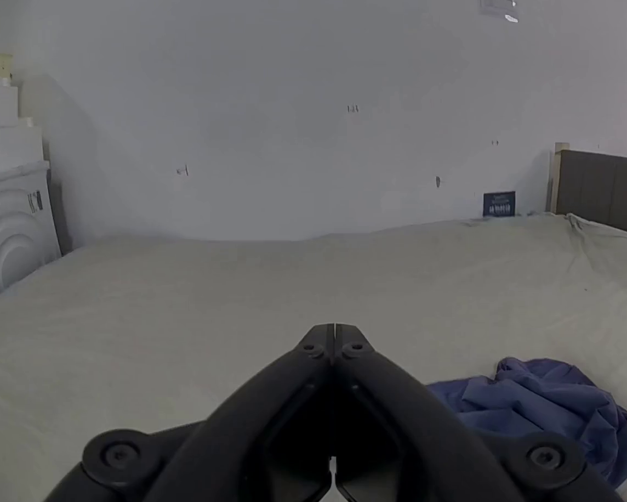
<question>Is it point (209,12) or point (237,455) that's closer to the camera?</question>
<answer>Point (237,455).</answer>
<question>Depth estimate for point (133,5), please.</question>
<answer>Approx. 82.0 cm.</answer>
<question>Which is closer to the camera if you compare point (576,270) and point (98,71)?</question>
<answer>Point (576,270).</answer>
